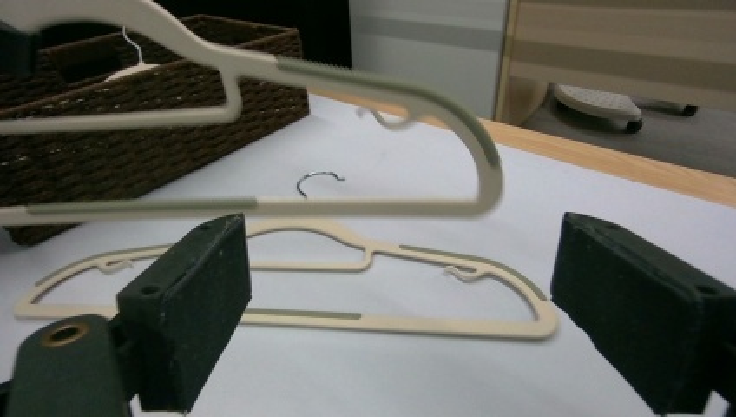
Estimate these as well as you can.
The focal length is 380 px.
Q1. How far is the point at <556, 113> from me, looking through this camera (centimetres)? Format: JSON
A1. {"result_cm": 182.7}

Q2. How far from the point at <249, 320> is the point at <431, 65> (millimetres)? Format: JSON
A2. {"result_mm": 1499}

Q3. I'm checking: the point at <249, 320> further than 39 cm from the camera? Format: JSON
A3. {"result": false}

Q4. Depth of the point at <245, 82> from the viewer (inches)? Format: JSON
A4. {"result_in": 18.3}

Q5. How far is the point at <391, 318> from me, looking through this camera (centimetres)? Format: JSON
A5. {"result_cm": 26.7}

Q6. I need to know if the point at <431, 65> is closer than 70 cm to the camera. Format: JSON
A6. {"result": false}

